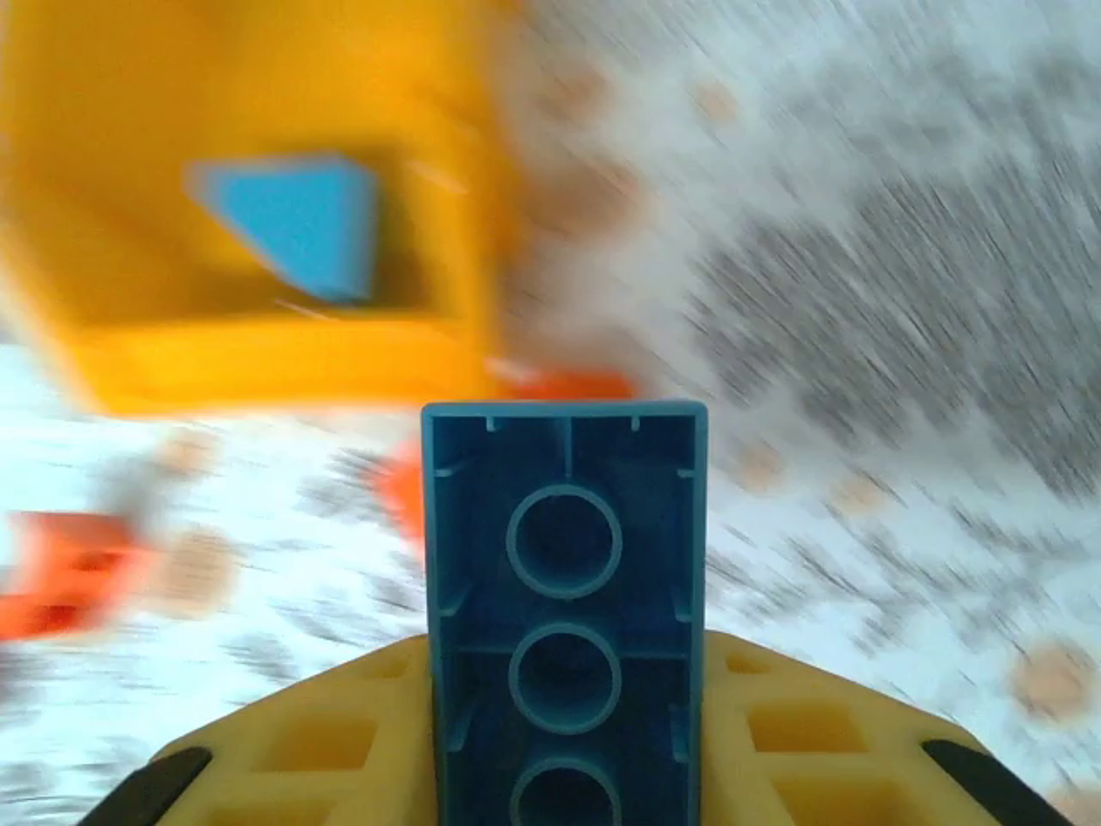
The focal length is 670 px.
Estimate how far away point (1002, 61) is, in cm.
20.5
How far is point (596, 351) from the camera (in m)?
0.206
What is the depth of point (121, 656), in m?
0.209
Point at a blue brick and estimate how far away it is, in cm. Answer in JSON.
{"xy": [568, 508], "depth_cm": 8.2}
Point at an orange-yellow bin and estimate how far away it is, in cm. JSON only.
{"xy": [131, 283], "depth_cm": 18.9}
